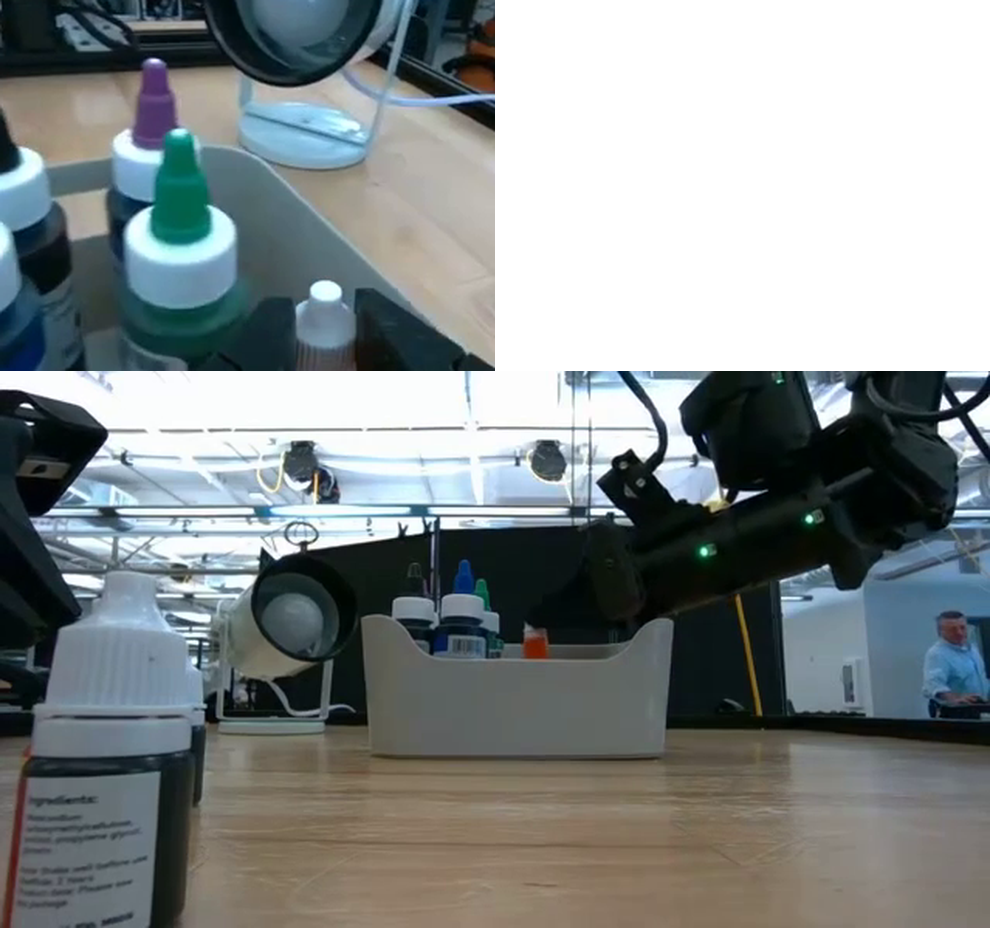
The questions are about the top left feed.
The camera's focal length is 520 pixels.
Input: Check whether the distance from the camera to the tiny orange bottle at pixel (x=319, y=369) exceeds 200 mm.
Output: No
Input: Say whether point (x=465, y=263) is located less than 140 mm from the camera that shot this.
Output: No
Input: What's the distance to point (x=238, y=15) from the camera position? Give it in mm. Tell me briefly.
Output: About 336 mm.
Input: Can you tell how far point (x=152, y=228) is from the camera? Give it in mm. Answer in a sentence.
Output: Its depth is about 124 mm.
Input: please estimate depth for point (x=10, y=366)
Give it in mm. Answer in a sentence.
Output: Its depth is about 120 mm.
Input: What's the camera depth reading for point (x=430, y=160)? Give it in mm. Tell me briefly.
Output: Looks like 402 mm.
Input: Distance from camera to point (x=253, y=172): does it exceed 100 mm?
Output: Yes
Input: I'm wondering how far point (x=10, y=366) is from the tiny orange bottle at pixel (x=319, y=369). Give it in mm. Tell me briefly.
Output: 74 mm or so.
